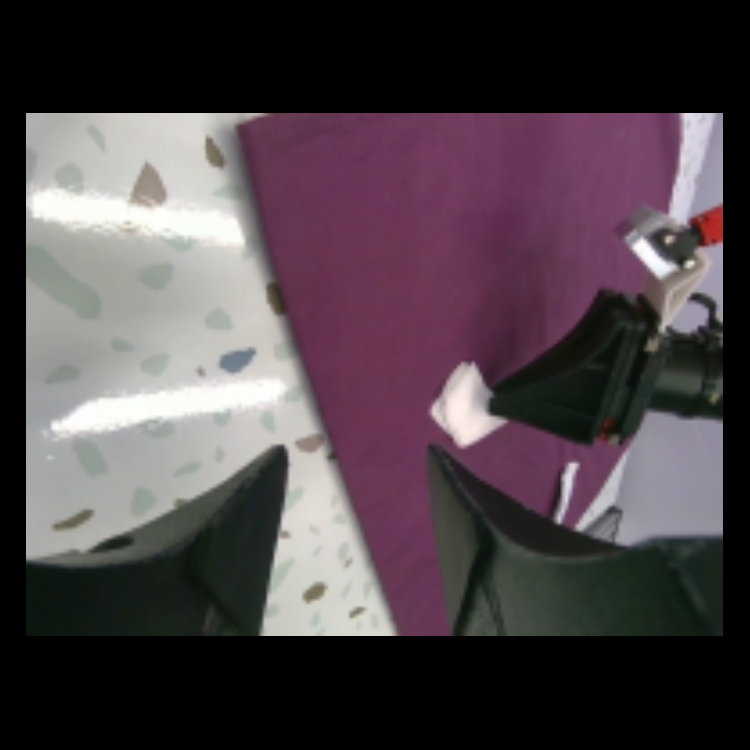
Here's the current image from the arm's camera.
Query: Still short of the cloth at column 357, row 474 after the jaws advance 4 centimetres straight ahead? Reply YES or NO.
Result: YES.
